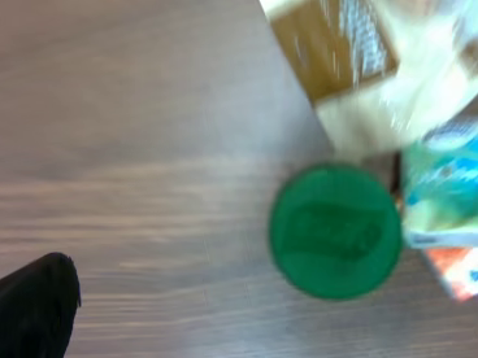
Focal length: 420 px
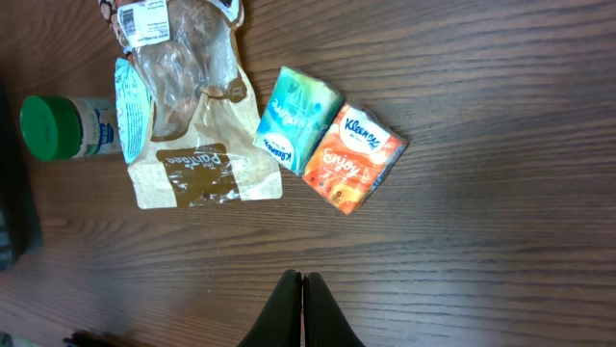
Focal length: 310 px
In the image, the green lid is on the left.
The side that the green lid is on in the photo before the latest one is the right.
